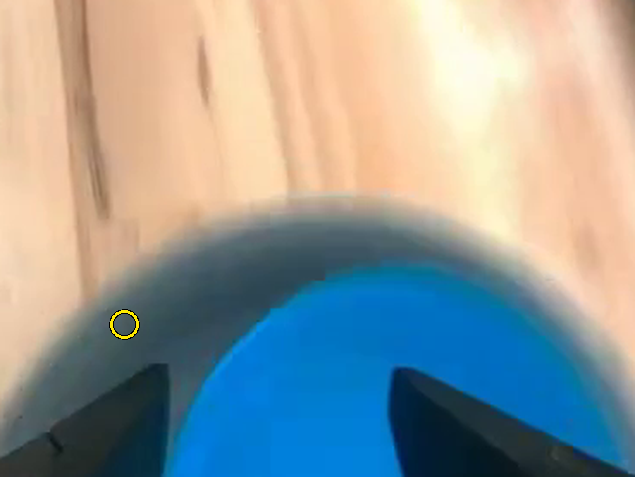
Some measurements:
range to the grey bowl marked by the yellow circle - 170 mm
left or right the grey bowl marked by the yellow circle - left
